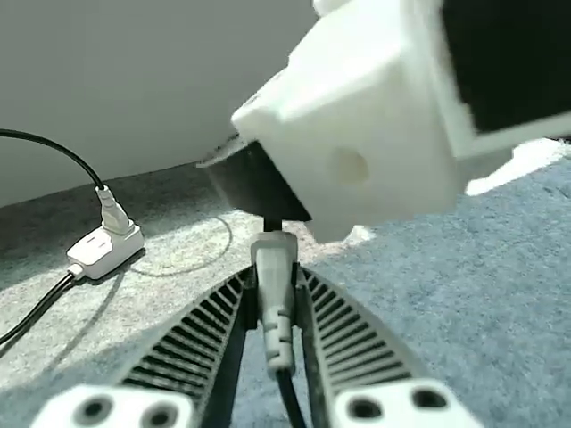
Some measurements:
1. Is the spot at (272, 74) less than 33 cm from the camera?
No.
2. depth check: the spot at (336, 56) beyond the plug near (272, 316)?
No.
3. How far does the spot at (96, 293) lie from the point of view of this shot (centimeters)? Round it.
~28 cm.
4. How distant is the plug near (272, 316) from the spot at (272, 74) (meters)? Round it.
~0.40 m.
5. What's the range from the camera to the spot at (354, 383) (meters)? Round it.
~0.08 m.
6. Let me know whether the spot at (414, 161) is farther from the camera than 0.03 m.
Yes.
